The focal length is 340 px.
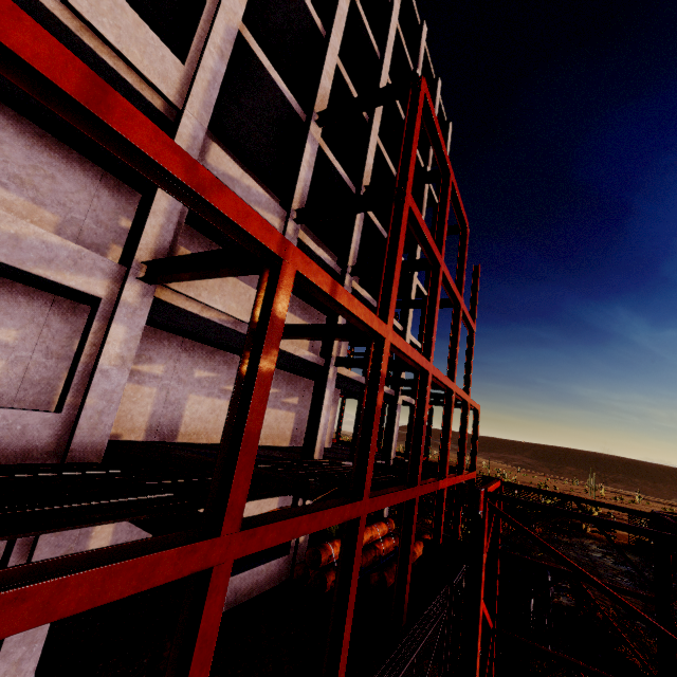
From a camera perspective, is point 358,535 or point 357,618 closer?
point 358,535

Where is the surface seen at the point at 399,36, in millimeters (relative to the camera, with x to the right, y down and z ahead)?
(3538, -17565, 19688)

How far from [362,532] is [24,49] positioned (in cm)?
848

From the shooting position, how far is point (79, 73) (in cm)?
273

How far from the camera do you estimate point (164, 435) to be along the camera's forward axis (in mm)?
11914

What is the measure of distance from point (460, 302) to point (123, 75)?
13790mm

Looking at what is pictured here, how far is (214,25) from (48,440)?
32.9ft

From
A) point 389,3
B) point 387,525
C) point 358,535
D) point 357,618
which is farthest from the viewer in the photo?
point 389,3

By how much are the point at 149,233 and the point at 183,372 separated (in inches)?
261

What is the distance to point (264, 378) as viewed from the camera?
4648 mm

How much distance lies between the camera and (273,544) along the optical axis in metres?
4.89

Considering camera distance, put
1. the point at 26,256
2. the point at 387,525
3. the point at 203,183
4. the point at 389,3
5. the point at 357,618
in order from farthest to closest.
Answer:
the point at 389,3 > the point at 387,525 > the point at 357,618 > the point at 26,256 > the point at 203,183

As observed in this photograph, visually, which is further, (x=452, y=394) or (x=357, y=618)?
(x=452, y=394)

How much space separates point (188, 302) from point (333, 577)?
9837mm

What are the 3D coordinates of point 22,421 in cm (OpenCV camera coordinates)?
(-520, 137, 557)

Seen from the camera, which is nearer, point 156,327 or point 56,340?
point 56,340

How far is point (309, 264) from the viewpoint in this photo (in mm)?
5465

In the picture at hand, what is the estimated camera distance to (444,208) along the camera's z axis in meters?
13.2

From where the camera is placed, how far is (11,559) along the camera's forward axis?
5.49 meters

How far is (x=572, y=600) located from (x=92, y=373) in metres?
19.3

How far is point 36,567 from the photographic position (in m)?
2.85

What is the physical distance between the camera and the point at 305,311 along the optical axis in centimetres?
1880

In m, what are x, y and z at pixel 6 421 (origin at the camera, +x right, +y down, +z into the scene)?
(-5.30, 1.33, 5.41)
